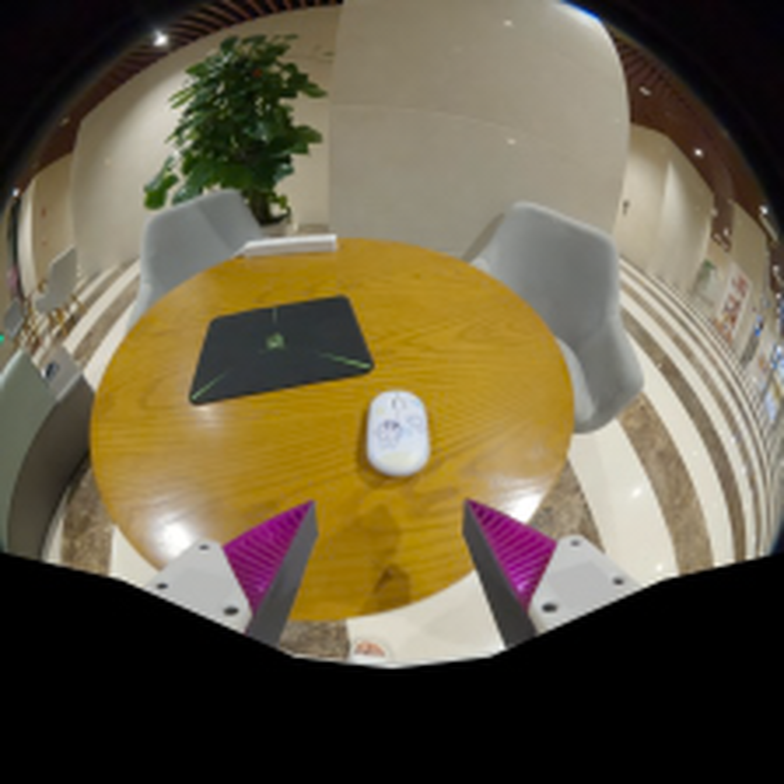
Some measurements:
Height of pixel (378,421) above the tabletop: 2.6 centimetres
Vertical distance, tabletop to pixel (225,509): 0.0 centimetres
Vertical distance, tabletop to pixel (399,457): 2.7 centimetres
